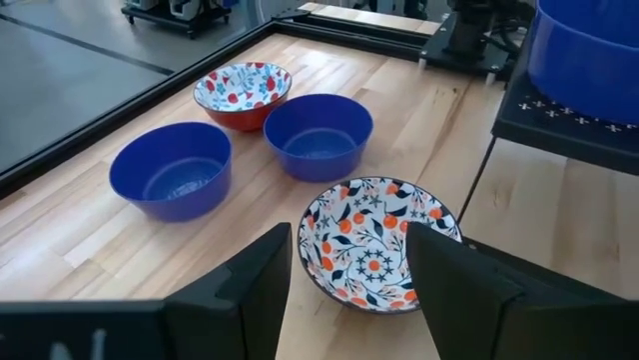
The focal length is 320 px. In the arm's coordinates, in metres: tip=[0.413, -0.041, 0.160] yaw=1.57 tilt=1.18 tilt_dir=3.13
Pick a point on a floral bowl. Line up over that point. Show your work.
Floral bowl: at (371, 241)
Going straight down, the gripper lands: below the picture
Error right in the picture ≈ 0.035 m
Error up in the picture ≈ 0.109 m
Picture right, in the arm's axes = (cos(yaw), sin(yaw)) = (cos(1.57), sin(1.57)) = (0.001, 1.000)
Picture up, in the arm's axes = (-sin(yaw), cos(yaw)) = (-1.000, 0.001)
Move = error right × picture right + error up × picture up = 0.035 × (0.001, 1.000) + 0.109 × (-1.000, 0.001) = (-0.109, 0.035) m
Goal = tip + move = (0.413, -0.041) + (-0.109, 0.035) = (0.304, -0.006) m
Length of the move = √((-0.109)² + 0.035²) = 0.114 m
Already lined up (within 0.02 m)? 0.114 ≥ 0.02, so no
